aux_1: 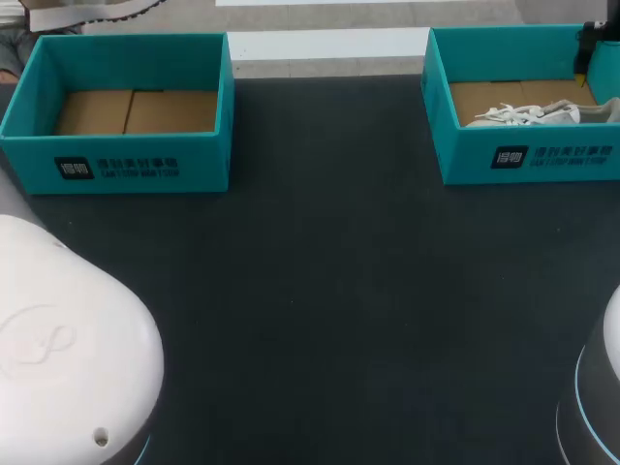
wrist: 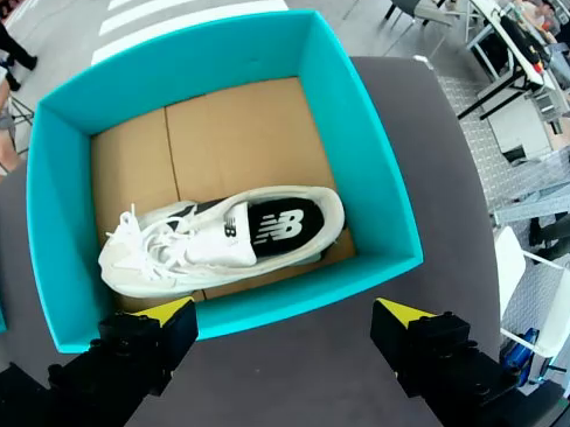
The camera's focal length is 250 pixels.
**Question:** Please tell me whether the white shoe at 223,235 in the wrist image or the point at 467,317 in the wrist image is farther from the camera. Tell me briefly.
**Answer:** Probably the point at 467,317 in the wrist image.

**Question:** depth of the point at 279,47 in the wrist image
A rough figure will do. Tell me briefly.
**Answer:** That's 266mm.

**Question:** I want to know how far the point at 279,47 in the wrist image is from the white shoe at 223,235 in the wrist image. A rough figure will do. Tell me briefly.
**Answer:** About 246mm.

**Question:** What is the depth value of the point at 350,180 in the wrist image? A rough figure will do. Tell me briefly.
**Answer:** Close to 284mm.

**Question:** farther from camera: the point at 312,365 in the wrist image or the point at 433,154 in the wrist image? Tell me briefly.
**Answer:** The point at 433,154 in the wrist image is the more distant one.

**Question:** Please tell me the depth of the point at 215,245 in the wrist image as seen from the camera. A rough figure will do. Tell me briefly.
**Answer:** 204mm, roughly.

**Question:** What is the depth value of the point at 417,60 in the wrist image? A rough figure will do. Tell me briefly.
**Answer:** The depth is 399mm.

